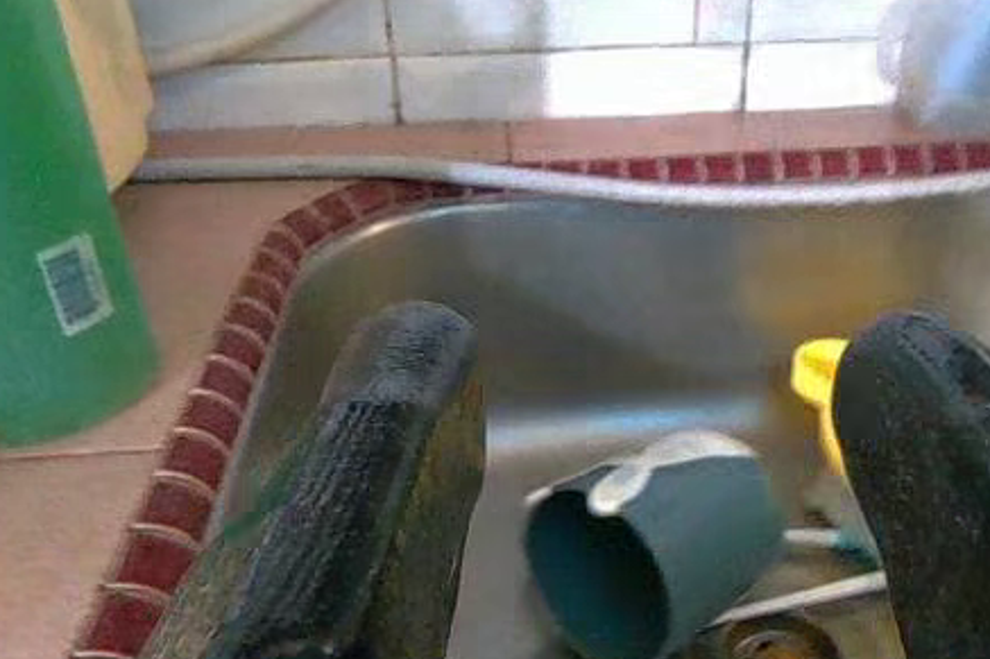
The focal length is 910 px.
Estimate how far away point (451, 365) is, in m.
0.09
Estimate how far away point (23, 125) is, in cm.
23.0
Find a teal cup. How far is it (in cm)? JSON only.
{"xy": [655, 558], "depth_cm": 34.5}
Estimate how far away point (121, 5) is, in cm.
40.5
